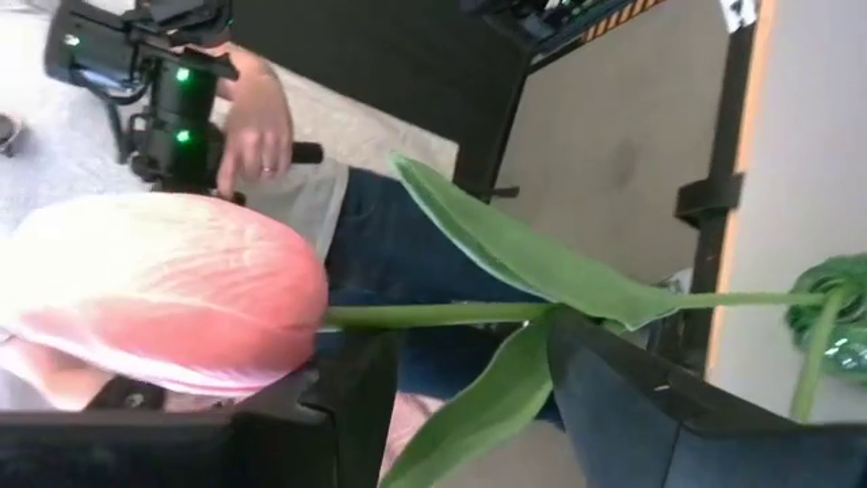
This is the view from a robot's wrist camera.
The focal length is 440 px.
1. To swap the vase and the leaf, which way should someone at the camera slide the leaf, right or left?
Right
2. If this image loads line by line from the top down, which of the vase or the leaf appears on screen first?
The vase
3. If this camera image were flipped horizontally twice, which side of the leaf would the vase be on: left or right?
Right
4. If the two objects were slid sideways until they lined up along the camera's line of sight, which would be blocked from view, the vase or the leaf?
The vase
5. Trimming the image from the bottom edge upward, which of the leaf or the vase stays visible longer?
The vase
6. If the vase were picked up and set down right beside the leaf, would it have moved mostly away from the camera or toward the camera?
Toward the camera
